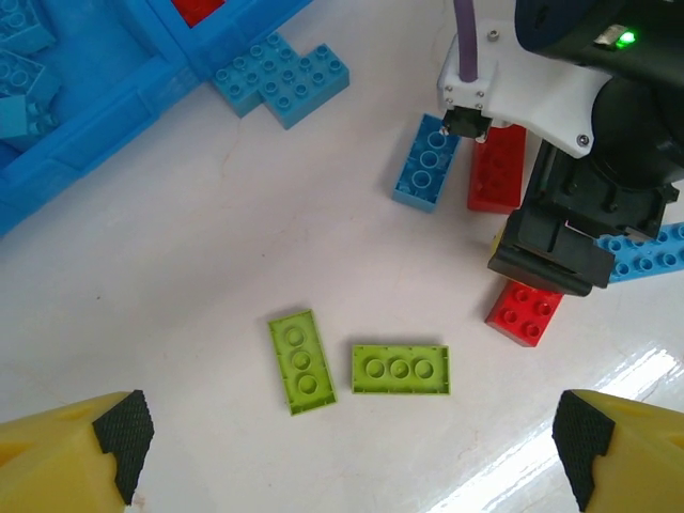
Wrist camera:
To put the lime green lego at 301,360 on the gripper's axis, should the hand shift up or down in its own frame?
down

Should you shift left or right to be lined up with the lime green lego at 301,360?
left

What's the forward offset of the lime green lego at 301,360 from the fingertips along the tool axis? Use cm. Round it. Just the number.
15

